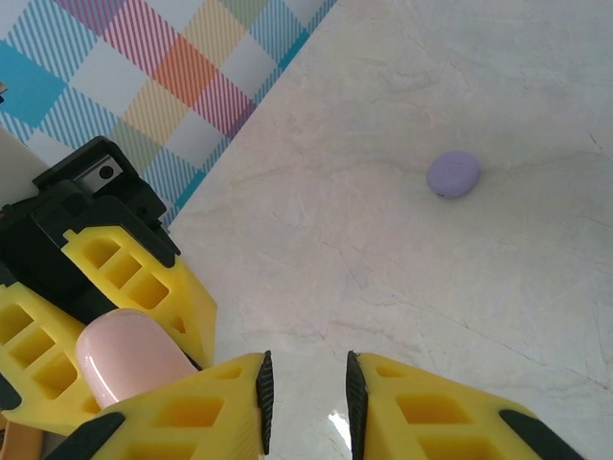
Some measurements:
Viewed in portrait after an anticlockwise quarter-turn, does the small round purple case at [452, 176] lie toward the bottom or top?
Top.

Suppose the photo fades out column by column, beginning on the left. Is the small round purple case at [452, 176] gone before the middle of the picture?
No.

